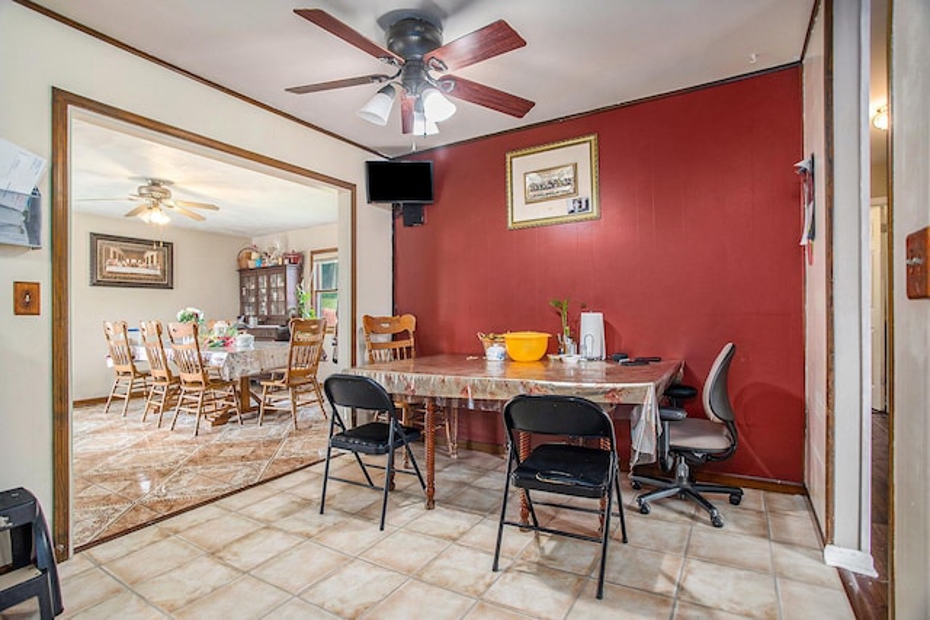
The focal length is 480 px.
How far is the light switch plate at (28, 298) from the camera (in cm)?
213.9
